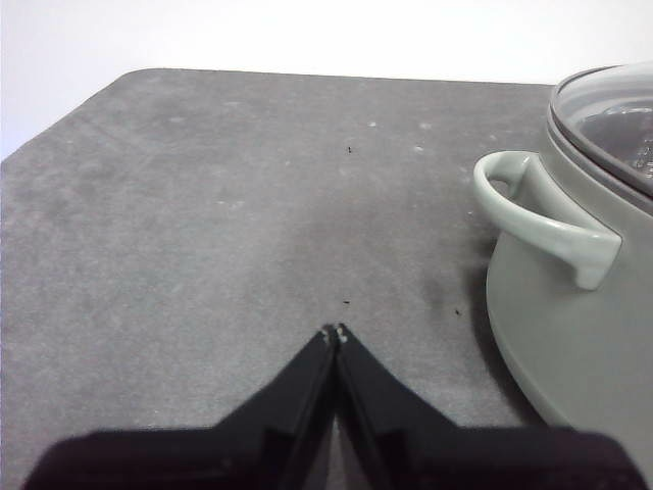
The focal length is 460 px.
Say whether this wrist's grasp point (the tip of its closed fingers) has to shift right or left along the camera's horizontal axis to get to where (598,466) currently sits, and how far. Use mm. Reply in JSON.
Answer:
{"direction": "right", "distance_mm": 30}

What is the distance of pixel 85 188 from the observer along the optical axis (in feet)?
1.370

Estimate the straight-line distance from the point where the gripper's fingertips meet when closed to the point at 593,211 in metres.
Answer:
0.113

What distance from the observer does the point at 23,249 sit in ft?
1.123

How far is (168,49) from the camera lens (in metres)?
0.728

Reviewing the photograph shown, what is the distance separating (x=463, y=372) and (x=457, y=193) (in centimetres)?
21.3

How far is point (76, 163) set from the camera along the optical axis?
1.500 ft

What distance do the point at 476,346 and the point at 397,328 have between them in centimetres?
4.9

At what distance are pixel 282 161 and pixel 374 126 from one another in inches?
5.88

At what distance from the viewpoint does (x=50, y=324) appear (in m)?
0.284

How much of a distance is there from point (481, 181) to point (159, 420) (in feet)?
0.631

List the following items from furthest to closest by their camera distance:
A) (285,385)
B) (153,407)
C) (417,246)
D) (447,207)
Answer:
(447,207)
(417,246)
(153,407)
(285,385)

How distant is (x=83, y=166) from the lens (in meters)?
0.451

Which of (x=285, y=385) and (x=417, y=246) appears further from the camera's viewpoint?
(x=417, y=246)

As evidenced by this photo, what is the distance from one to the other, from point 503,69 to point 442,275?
0.535 metres

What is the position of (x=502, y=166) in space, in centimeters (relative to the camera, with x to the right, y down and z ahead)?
(7.8, -3.7, 21.6)

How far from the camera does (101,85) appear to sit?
30.00 inches

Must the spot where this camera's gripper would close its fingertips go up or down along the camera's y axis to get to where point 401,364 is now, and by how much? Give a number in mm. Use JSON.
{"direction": "down", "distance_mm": 42}

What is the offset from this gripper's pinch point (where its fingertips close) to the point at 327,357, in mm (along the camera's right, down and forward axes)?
(-2, -1, -25)

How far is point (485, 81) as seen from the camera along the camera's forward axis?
73.6 centimetres

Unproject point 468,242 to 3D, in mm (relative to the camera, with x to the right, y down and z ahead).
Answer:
(108, -2, 371)

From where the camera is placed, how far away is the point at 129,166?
17.90 inches

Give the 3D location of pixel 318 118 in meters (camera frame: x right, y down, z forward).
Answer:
(-0.019, -0.158, 0.580)

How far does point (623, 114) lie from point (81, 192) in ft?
1.374

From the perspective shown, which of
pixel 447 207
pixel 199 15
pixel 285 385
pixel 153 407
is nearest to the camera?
pixel 285 385

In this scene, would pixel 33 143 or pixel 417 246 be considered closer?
pixel 417 246

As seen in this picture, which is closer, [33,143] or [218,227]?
[218,227]
